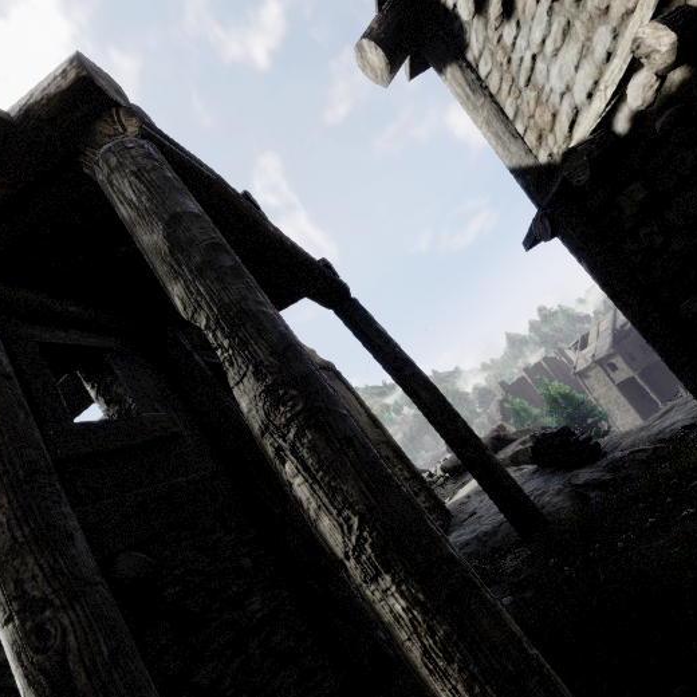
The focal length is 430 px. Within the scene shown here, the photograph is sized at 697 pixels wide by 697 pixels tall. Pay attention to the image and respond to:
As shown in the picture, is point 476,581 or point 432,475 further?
point 432,475

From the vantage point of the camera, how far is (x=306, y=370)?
203 cm

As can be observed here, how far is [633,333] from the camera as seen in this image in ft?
141

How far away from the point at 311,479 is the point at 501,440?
1951 centimetres

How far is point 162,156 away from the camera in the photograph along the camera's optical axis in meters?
2.84

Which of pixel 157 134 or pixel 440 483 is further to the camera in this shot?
pixel 440 483

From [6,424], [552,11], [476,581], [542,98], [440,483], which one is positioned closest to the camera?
[476,581]

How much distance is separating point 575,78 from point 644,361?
46087mm

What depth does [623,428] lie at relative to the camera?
4183 centimetres

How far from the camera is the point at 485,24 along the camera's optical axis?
4.33 metres

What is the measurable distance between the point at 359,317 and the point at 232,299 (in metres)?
4.72

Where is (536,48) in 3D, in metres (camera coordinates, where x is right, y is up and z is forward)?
(1.67, 2.63, 3.87)

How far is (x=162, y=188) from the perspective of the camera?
255 centimetres

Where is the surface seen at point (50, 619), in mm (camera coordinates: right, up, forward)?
(-1640, -1500, 2318)

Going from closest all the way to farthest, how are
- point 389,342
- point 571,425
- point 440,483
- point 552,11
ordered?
point 552,11
point 389,342
point 440,483
point 571,425

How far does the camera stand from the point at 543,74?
3933 millimetres

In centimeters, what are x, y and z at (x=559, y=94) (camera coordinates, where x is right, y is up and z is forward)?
(187, 223, 386)

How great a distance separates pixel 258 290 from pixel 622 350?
4685cm

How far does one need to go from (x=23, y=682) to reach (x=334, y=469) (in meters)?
2.15

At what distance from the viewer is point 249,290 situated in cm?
226

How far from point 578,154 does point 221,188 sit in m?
2.97

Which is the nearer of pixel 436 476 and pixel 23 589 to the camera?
pixel 23 589

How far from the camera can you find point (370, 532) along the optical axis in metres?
1.69
